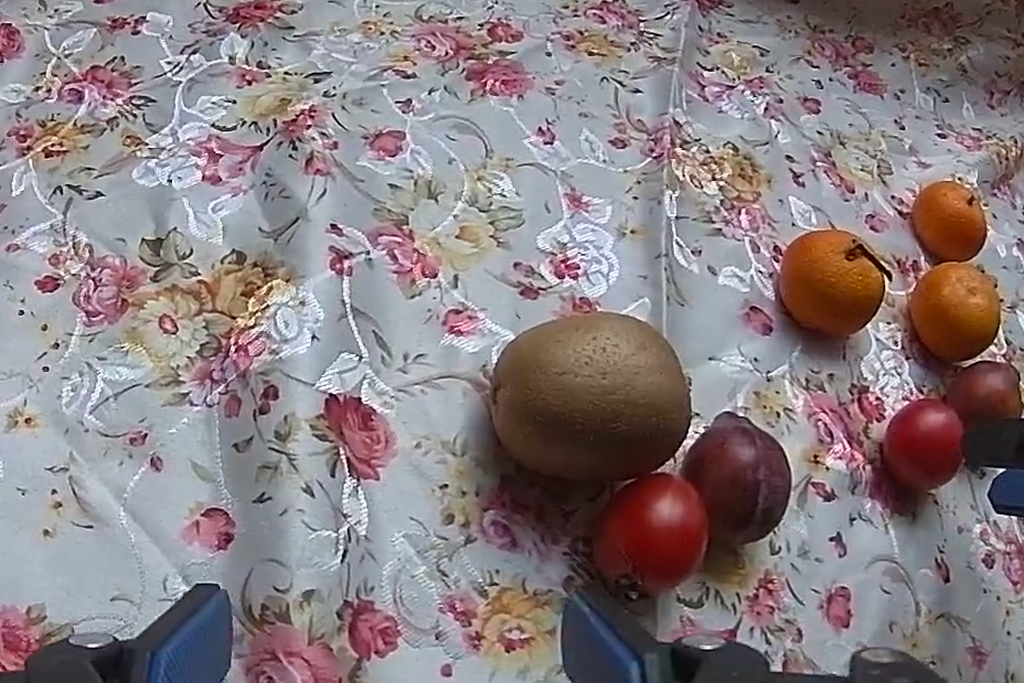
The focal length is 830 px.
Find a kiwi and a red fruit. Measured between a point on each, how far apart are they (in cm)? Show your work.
Kiwi: pixel (588, 390), depth ≈ 21.9 cm
Red fruit: pixel (649, 539), depth ≈ 21.6 cm
Offset across the image ≈ 4.4 cm
Depth offset = 21.9 − 21.6 = 0.3 cm
Total distance = √(offset across the image² + depth offset²) = √(4.4² + 0.3²) = 4.4 cm
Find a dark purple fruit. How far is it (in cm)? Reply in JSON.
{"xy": [740, 473], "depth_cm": 22.8}
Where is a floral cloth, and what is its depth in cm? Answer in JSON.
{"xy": [61, 146], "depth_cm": 27.0}
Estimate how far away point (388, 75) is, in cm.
31.1
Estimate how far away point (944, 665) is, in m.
0.242
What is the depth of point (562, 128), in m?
0.315
